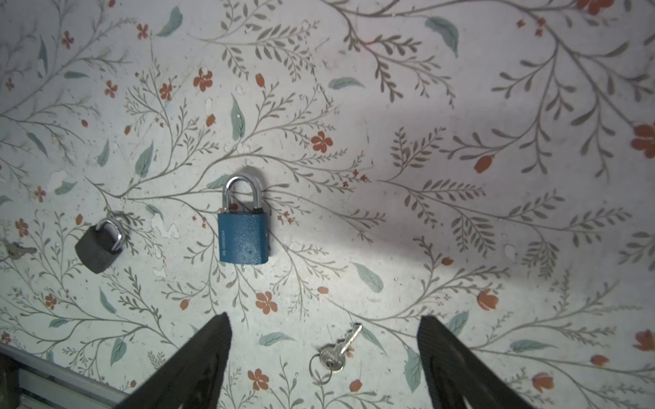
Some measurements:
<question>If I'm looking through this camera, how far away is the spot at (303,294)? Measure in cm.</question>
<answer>17.3</answer>
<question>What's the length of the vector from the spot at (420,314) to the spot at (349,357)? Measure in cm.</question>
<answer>6.1</answer>
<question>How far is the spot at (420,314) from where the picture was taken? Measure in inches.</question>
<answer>6.1</answer>
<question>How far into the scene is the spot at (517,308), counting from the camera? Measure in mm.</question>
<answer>142</answer>
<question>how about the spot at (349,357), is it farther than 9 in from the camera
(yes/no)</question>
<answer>no</answer>
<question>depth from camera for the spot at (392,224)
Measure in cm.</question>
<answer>15.4</answer>
